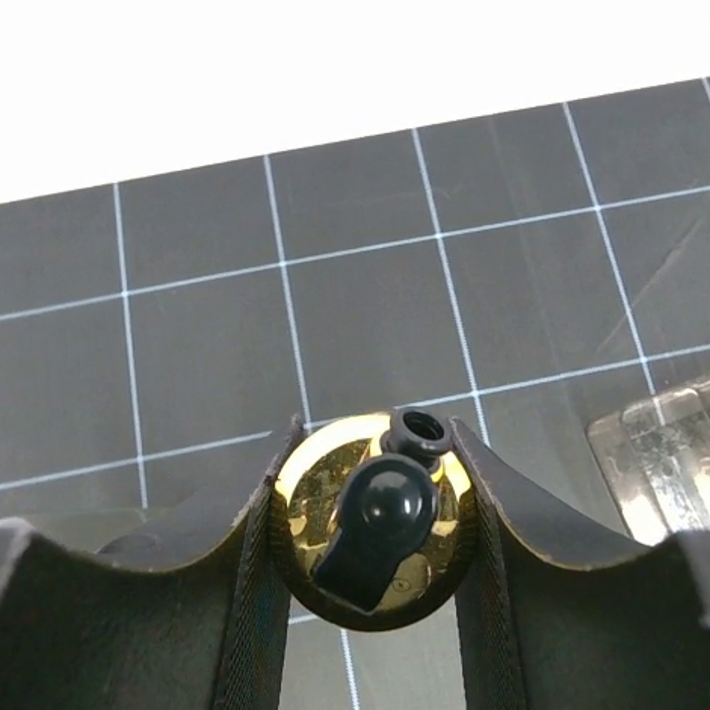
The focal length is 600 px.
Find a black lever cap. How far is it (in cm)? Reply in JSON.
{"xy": [370, 527], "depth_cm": 8.6}
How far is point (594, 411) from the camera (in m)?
0.364
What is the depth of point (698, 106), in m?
0.417
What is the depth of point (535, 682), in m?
0.069
